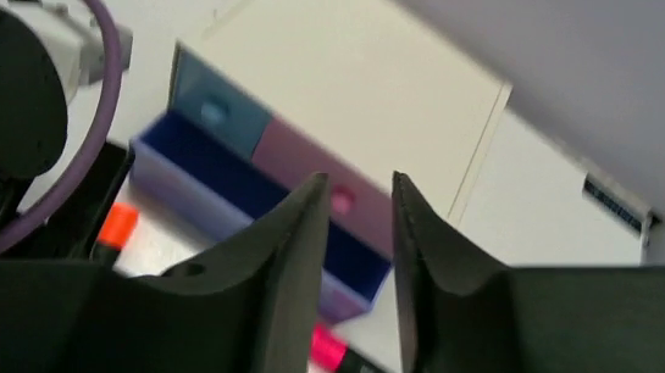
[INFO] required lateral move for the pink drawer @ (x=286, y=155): Left.
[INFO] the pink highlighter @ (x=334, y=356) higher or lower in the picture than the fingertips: Lower.
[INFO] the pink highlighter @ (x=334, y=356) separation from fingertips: 30.5 cm.
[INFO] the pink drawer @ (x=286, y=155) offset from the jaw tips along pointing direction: 12.7 cm.
